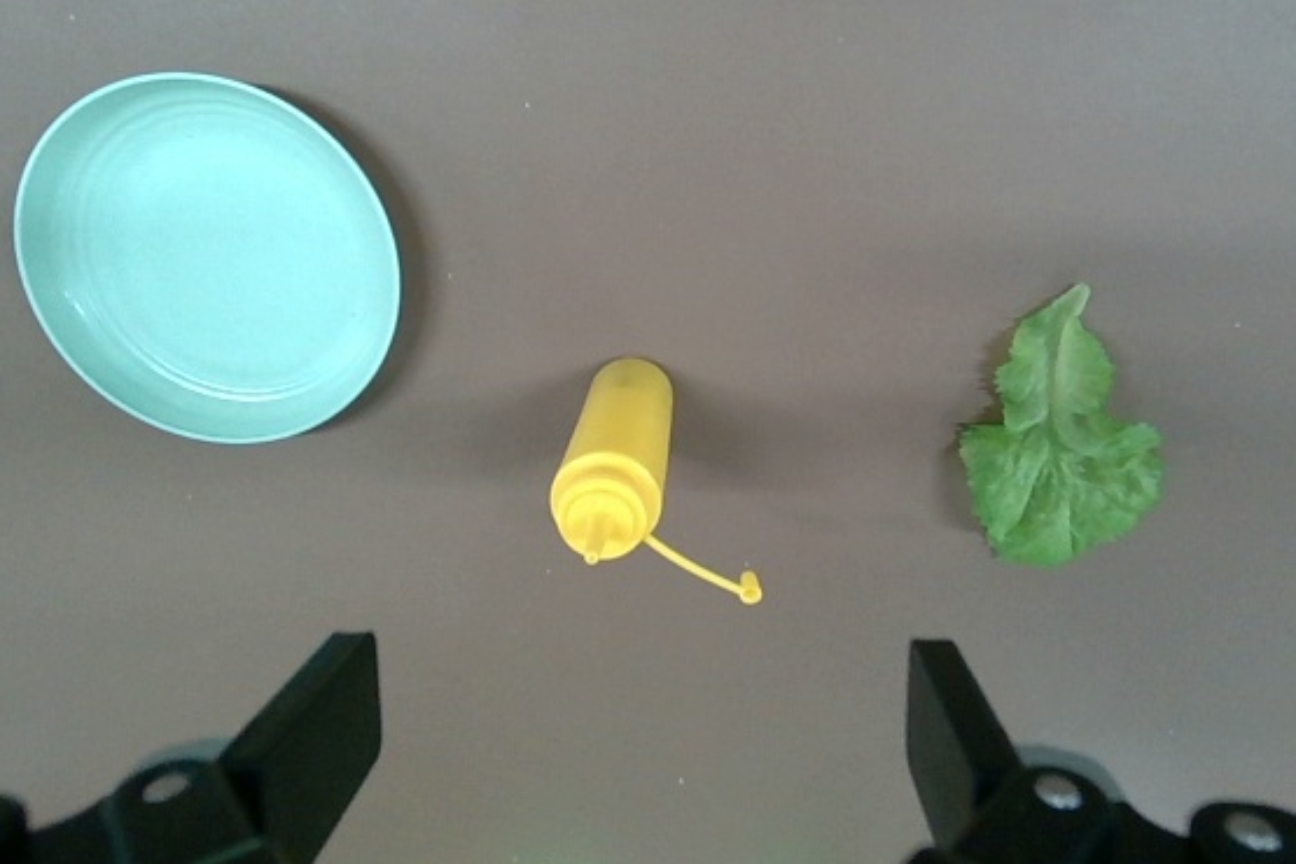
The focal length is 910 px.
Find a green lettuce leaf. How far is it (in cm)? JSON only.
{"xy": [1065, 477], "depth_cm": 52.5}
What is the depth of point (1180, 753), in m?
0.60
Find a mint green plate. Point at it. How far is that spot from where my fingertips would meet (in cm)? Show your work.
Where the fingertips would meet: at (651, 659), depth ≈ 16.4 cm
Mint green plate: at (208, 258), depth ≈ 48.7 cm
Forward = object depth − fingertip depth = 48.7 − 16.4 = 32.3 cm
Right of the fingertips ≈ -26.1 cm
Down from the fingertips ≈ -9.9 cm
Straight-line distance = √(forward² + right² + down²) = √(32.3² + (-26.1)² + (-9.9)²) = 42.7 cm
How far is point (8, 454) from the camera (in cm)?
52.6
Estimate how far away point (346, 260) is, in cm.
48.7
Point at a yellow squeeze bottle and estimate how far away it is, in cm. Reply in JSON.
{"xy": [615, 468], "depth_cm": 38.1}
